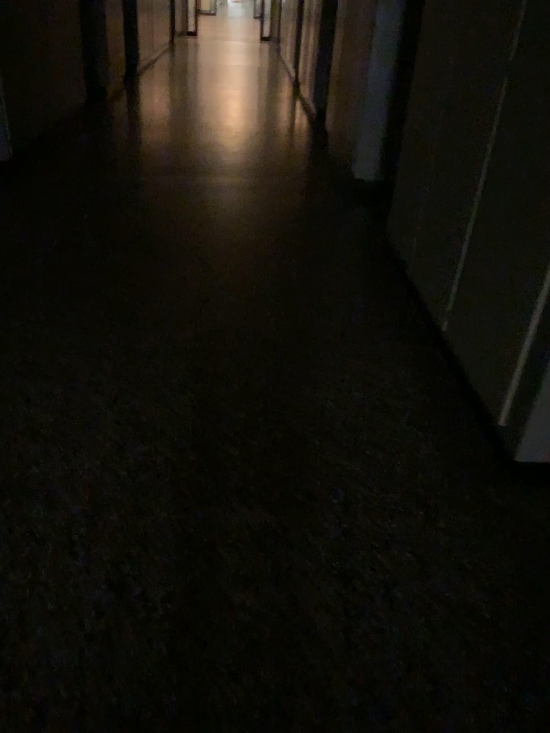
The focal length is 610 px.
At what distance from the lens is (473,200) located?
7.54 feet

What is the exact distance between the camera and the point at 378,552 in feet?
5.63

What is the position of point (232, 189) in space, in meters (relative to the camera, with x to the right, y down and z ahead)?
(-0.32, -1.29, 4.63)

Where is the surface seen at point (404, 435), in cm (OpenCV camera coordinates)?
(47, 28, 219)

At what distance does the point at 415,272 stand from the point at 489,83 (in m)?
0.99

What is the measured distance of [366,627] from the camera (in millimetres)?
1507

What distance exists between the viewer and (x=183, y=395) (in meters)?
2.32

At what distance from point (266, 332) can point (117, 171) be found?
8.94ft

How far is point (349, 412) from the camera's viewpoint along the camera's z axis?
2285 millimetres

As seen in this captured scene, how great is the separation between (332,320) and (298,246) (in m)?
0.98

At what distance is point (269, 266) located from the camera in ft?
11.3

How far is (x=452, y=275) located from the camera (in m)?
2.48

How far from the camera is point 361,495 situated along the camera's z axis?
1.91 m

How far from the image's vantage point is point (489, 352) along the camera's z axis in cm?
211

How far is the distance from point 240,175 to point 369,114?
111 cm

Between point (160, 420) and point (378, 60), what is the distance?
11.7 feet

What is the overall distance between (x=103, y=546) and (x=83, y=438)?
497 millimetres

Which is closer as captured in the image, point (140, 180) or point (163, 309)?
point (163, 309)

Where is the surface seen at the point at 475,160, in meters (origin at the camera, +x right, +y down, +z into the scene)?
(0.76, -0.75, 2.29)
